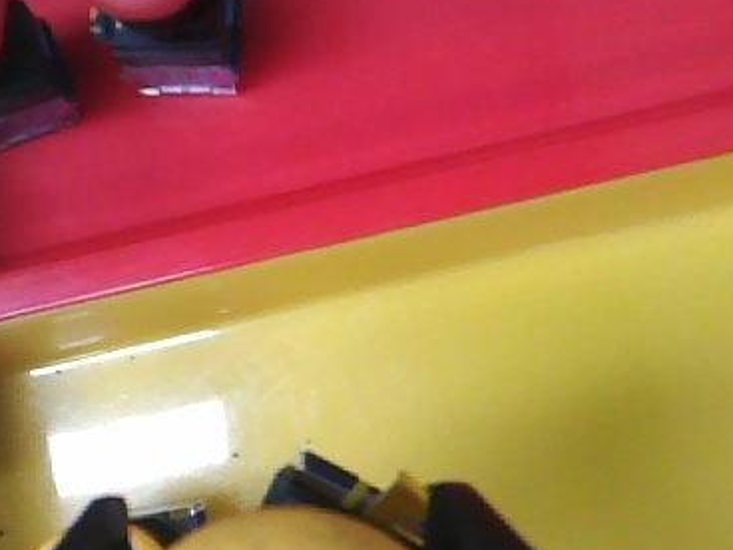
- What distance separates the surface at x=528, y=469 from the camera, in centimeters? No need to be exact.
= 30
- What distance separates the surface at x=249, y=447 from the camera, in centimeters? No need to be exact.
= 29
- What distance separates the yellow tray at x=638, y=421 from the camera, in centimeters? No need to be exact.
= 30
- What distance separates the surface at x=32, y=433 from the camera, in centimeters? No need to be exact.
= 29
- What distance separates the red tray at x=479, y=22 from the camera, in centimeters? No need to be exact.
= 32
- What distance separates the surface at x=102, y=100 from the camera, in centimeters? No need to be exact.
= 31
